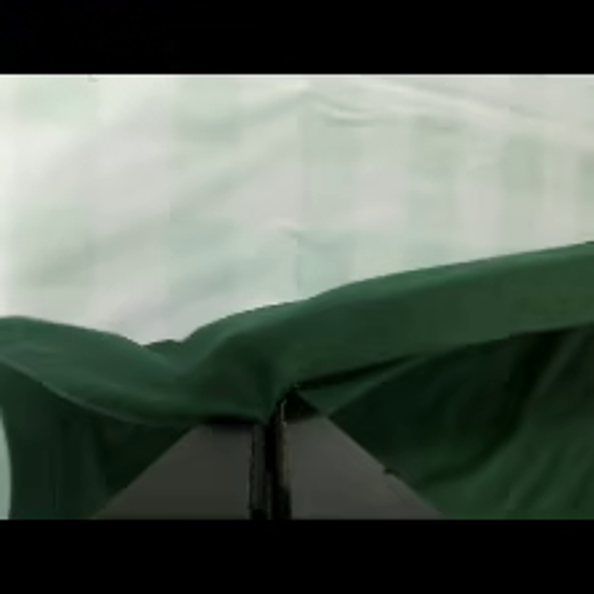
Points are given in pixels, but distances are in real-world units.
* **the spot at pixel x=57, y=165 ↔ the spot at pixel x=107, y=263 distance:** 2.1 inches
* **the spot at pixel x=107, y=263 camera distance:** 12.9 inches
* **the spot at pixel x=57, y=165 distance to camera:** 12.4 inches
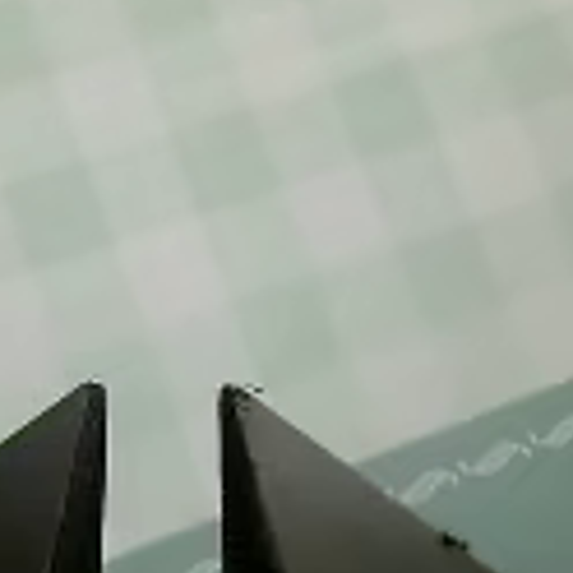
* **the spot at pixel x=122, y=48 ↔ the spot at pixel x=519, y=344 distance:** 8.6 inches
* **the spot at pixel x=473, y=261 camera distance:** 19.7 inches
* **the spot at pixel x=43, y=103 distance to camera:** 18.5 inches
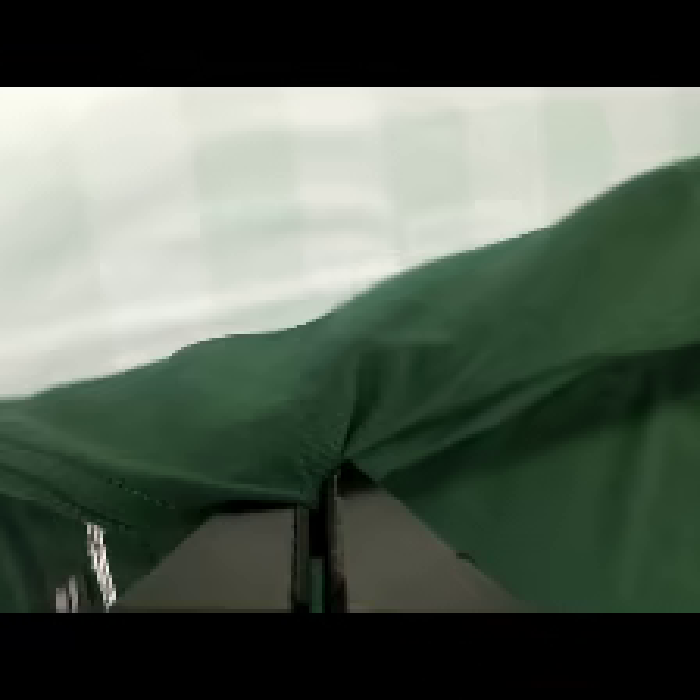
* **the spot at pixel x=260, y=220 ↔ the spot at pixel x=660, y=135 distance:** 7.8 inches
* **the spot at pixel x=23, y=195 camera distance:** 9.7 inches
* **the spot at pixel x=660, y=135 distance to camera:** 13.7 inches
